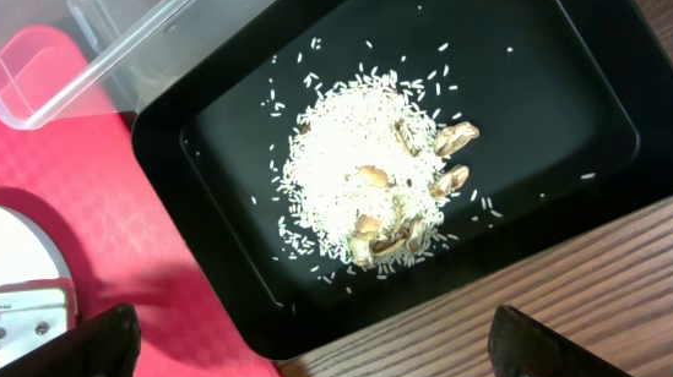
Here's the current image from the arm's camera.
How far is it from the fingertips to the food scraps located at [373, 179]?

The gap is 16.1 centimetres.

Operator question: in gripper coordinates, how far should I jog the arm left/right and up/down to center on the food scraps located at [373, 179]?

Move the gripper 3.6 centimetres to the right and 3.3 centimetres down.

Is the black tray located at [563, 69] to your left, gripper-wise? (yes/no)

No.

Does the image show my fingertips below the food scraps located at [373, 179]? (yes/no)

Yes.

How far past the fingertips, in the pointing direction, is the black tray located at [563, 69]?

Roughly 15.0 centimetres.

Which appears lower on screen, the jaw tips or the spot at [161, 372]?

The spot at [161, 372] is lower in the 2D image.

